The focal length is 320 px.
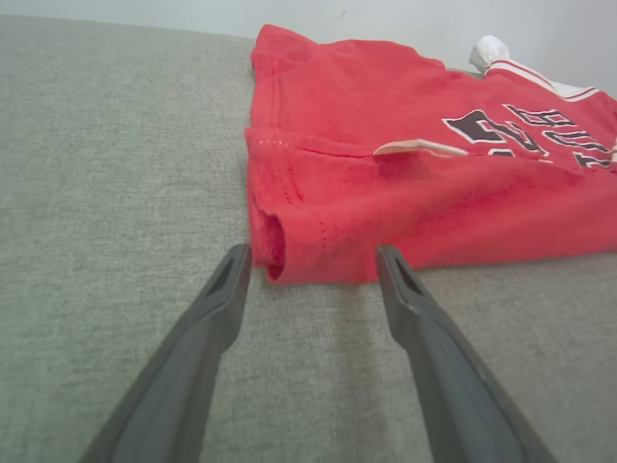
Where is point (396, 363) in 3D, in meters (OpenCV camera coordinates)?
(0.031, 0.046, 0.107)

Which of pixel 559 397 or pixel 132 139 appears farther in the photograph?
pixel 132 139

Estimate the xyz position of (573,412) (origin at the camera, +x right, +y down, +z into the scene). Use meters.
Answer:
(0.102, 0.069, 0.112)

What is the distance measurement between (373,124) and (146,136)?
0.428 ft

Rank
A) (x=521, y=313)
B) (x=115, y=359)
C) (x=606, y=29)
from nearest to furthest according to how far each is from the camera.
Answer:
(x=115, y=359), (x=521, y=313), (x=606, y=29)

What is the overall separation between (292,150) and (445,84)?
0.686 ft

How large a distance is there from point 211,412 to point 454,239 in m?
0.12

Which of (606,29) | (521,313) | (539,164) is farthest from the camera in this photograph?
(606,29)

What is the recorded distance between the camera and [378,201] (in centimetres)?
12.8

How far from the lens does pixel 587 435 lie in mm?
108

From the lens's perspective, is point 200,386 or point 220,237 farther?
point 220,237

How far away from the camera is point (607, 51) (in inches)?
24.62

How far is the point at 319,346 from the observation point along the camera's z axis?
0.344ft

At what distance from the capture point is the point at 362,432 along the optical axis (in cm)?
9.2

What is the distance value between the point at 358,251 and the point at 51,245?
112 millimetres

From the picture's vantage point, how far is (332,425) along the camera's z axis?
0.301 ft

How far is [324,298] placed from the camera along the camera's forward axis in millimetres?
116

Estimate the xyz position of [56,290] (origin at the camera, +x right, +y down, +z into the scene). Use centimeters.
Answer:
(-8.2, 1.9, 9.6)

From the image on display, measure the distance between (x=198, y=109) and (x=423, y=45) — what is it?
0.51 metres

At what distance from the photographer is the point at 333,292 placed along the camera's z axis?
0.390ft

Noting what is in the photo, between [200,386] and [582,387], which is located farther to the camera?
[582,387]

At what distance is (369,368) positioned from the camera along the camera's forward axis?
0.10 metres

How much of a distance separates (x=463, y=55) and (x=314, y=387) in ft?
2.16
